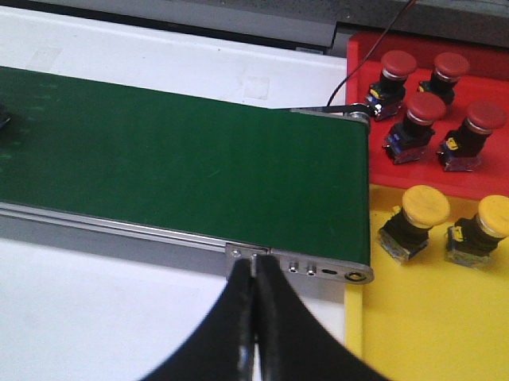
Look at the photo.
Query: alignment move for the yellow tray at column 429, row 318? [cm] Just the number. Positive means left and up.
Result: [-15.0, -15.6]
Query: How much more must the gripper move forward for its fingers to be level with the yellow tray at column 429, row 318? [cm] Just the number.
Result: 17.2
Query: Looking at the image, is the red tray at column 477, row 186 situated on the gripper's left or right?
Result: right
Query: How far in front of the tool tip does the red tray at column 477, row 186 sit along the approach axis, ignoring sideways offset? [cm] Just the number.
Result: 28.9
